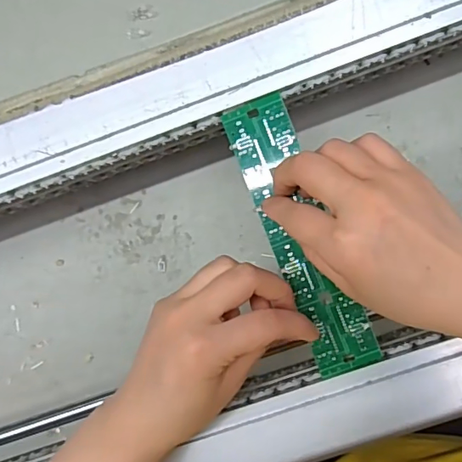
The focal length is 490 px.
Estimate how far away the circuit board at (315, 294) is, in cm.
32.3
